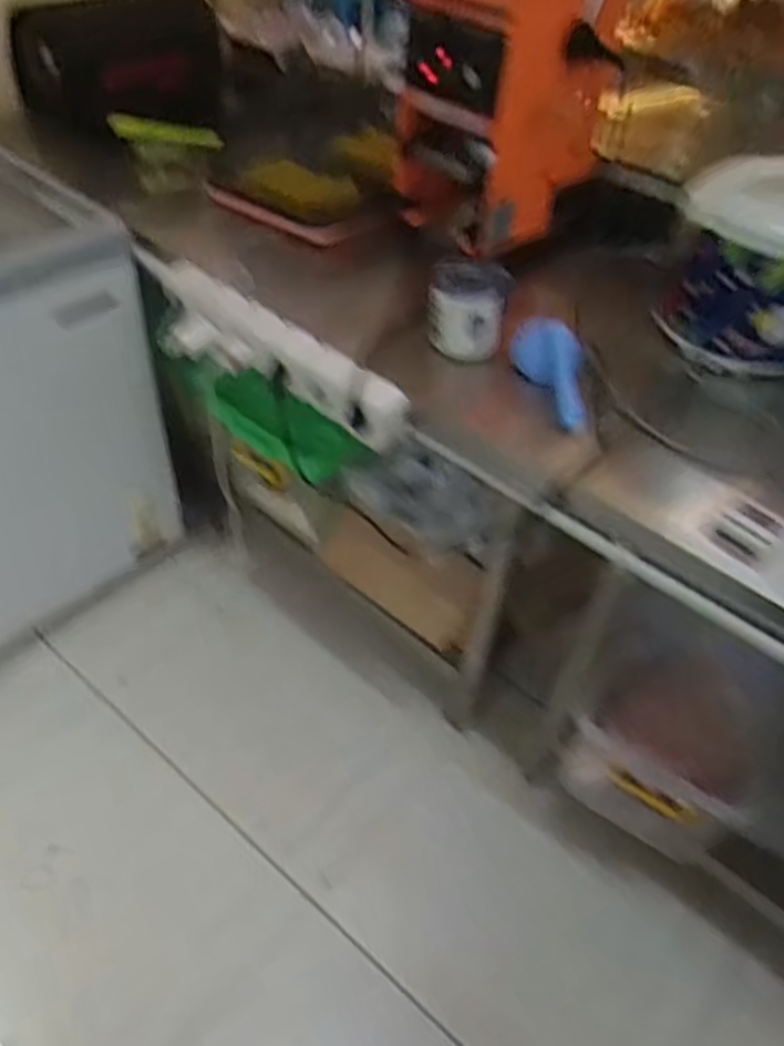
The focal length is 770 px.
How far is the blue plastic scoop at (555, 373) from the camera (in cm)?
101.4
